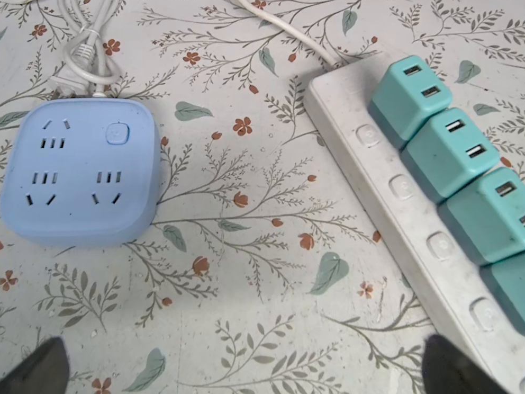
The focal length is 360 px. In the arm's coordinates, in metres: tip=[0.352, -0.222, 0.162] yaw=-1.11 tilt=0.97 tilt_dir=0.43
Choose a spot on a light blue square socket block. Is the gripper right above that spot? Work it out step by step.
Light blue square socket block: pixel (450, 154)
Going straight down, the gripper lands at: (231, 362)
Error right in the picture ≈ 0.127 m
Error up in the picture ≈ 0.099 m
Picture right, in the arm's axes = (cos(yaw), sin(yaw)) = (cos(-1.11), sin(-1.11)) = (0.445, -0.896)
Picture up, in the arm's axes = (-sin(yaw), cos(yaw)) = (0.896, 0.445)
Move = error right · picture right + error up · picture up = 0.127 · (0.445, -0.896) + 0.099 · (0.896, 0.445) = (0.145, -0.070) m
Goal = tip + move = (0.352, -0.222) + (0.145, -0.070) = (0.497, -0.292) m
Length of the move = √(0.145² + (-0.070)²) = 0.161 m
Lined up (within 0.02 m)? 0.161 ≥ 0.02, so no
